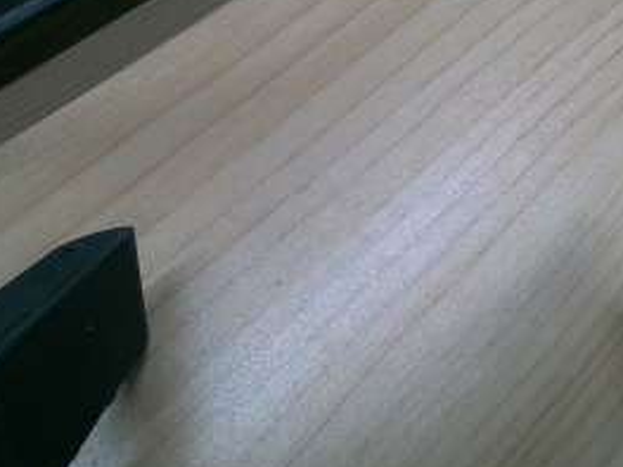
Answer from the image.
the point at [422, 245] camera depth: 12.9cm
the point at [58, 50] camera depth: 16.1cm
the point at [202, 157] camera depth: 14.5cm
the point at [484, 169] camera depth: 13.8cm
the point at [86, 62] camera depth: 16.3cm
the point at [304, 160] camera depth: 14.3cm
